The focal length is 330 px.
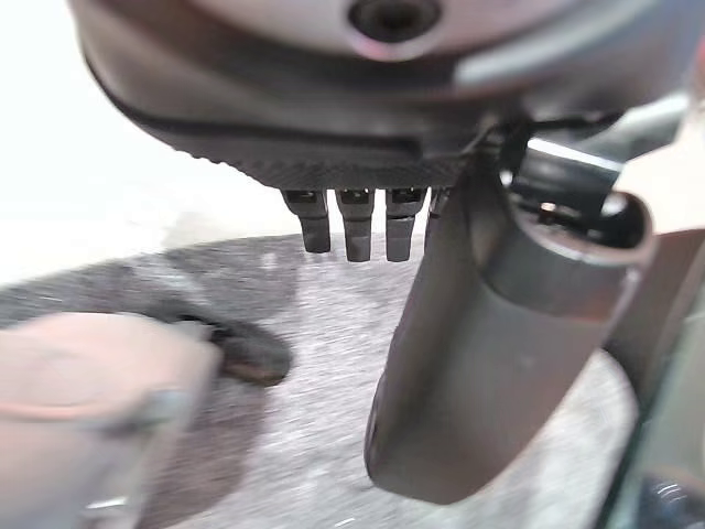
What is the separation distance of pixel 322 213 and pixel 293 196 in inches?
0.78

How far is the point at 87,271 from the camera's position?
15.65 inches

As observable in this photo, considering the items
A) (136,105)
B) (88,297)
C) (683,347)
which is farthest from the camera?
(88,297)

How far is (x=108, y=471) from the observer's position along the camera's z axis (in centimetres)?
14.7

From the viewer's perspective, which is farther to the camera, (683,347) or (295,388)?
(295,388)

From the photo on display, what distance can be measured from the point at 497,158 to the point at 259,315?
461 mm

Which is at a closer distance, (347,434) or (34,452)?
(34,452)

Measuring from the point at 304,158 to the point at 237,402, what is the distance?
0.461 m

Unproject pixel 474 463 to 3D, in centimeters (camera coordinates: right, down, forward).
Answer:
(2.7, 4.8, 8.6)

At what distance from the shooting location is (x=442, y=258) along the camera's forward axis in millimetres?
68

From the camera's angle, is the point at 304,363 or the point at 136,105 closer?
the point at 136,105

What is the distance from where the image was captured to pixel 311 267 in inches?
20.28

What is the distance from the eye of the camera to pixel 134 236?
42.2cm

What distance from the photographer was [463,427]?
0.079 metres

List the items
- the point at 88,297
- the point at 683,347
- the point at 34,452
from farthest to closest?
the point at 88,297 → the point at 683,347 → the point at 34,452

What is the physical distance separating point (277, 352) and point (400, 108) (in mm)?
468

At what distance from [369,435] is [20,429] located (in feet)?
0.422

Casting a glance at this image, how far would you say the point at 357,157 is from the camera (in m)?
0.063

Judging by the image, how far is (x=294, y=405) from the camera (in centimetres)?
48.3

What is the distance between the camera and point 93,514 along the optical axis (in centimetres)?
13.7

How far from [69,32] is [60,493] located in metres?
0.553

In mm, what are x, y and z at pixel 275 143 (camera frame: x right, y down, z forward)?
(-17, -24, 61)

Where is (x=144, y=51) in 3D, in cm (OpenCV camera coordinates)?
(-3.1, -3.2, 4.6)
